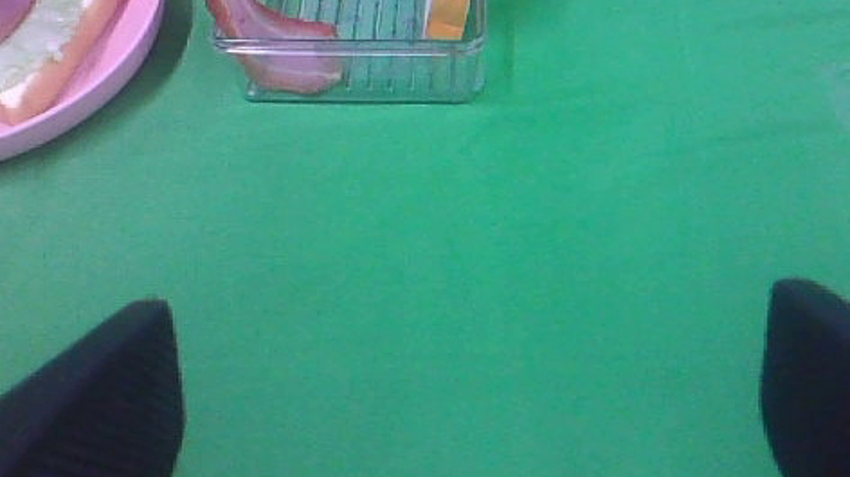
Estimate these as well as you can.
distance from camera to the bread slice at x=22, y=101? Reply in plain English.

Along the camera's viewing axis, the bread slice at x=22, y=101 is 439 mm out.

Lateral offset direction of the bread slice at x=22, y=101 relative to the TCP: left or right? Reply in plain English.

To bring the tool in line with the bread slice at x=22, y=101, nudge it left.

